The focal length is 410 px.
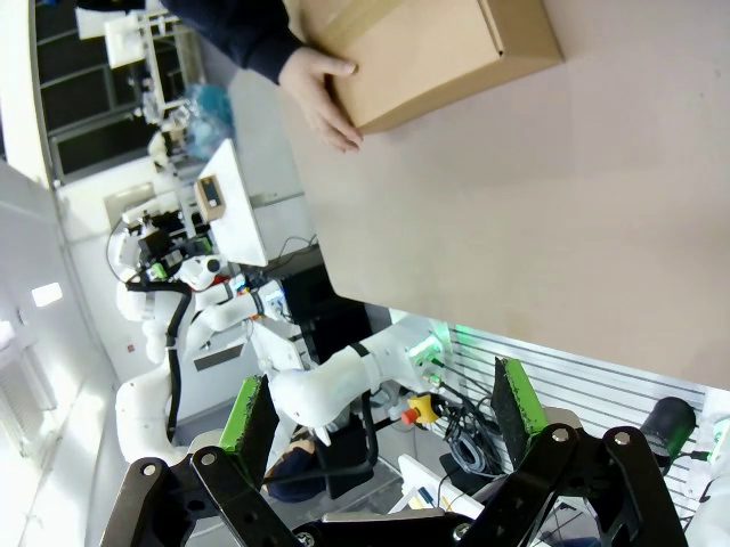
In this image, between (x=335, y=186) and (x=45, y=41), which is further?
(x=45, y=41)

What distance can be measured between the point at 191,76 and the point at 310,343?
3.172 metres

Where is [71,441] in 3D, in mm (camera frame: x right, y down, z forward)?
(-2000, 1089, 2166)

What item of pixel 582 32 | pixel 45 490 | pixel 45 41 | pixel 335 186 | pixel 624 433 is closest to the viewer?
pixel 624 433

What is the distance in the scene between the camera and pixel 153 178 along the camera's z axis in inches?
162.45

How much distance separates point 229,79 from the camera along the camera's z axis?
10.545ft

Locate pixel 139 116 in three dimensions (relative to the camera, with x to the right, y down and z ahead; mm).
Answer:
(-2538, -1849, 3935)

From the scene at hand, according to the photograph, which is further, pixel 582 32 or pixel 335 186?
pixel 335 186

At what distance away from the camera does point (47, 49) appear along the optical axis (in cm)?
310.3

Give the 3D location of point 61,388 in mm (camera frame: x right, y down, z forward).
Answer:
(-2223, 779, 2384)

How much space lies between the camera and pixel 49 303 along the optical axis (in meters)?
2.770

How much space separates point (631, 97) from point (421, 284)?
467 millimetres

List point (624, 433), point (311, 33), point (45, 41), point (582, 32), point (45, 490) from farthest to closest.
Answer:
point (45, 41)
point (45, 490)
point (311, 33)
point (582, 32)
point (624, 433)

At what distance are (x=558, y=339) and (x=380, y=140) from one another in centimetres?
41.5

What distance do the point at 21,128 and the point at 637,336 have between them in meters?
4.926

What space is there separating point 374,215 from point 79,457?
2754 millimetres

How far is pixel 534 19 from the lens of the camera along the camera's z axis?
0.318 metres

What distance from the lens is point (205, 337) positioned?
168.9 cm

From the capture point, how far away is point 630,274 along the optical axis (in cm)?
36.5

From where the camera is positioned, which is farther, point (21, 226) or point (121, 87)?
point (121, 87)

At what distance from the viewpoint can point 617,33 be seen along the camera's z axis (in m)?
0.278

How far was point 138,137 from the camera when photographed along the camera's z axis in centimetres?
397.3

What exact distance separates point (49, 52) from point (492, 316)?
17.122 ft
